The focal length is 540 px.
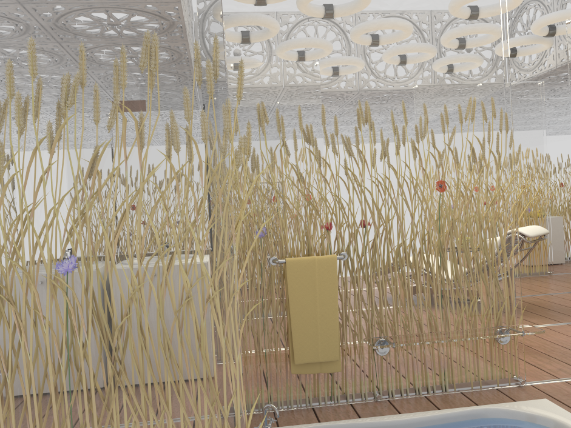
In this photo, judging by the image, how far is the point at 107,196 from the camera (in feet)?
5.47

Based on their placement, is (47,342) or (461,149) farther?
(461,149)

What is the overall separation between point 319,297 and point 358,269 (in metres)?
0.29

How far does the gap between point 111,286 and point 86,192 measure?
30 centimetres

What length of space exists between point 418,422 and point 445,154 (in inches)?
58.2

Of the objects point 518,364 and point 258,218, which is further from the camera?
point 518,364

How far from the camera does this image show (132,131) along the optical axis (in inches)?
65.9

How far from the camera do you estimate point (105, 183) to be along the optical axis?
1.67 m

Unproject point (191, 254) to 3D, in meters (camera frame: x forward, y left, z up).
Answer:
(1.70, 0.30, -0.13)

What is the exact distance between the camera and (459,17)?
3.11 metres

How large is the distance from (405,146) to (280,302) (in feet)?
3.74

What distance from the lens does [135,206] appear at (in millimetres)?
1678

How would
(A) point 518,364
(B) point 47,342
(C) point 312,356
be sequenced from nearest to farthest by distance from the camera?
1. (B) point 47,342
2. (C) point 312,356
3. (A) point 518,364

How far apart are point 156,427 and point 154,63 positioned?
3.74 feet

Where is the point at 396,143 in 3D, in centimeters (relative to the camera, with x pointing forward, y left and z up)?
(307, -63, 40)

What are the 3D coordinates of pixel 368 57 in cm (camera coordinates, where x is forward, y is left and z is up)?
(304, -47, 89)

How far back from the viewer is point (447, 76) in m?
3.10

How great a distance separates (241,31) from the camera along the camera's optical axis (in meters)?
2.95

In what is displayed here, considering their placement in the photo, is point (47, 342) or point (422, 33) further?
point (422, 33)

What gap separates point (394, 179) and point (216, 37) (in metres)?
1.65

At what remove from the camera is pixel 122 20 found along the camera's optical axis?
5.47 ft

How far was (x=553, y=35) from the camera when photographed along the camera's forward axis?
6415 mm

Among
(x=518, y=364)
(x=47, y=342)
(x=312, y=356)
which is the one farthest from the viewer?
(x=518, y=364)
